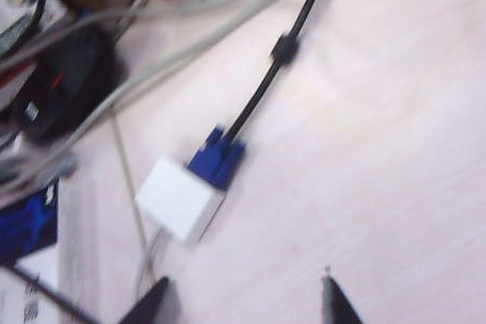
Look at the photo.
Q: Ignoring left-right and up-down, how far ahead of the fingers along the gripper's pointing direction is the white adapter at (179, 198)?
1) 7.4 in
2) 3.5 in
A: 1
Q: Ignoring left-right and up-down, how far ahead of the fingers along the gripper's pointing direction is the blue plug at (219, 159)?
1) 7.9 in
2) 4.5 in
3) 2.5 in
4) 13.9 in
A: 1
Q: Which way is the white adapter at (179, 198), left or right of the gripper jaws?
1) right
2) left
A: 2
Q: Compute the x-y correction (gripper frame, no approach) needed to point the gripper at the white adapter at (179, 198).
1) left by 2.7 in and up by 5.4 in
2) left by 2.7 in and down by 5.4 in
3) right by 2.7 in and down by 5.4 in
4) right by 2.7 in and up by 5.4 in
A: 2
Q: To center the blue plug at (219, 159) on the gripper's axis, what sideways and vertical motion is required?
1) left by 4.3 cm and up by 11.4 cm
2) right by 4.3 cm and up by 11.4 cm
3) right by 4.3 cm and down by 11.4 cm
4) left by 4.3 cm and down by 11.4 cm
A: 4
